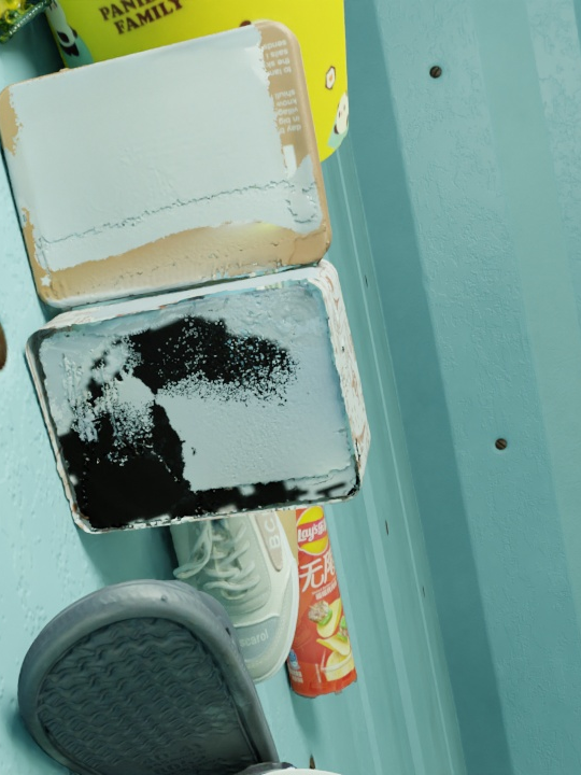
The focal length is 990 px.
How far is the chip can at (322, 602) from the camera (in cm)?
98.9
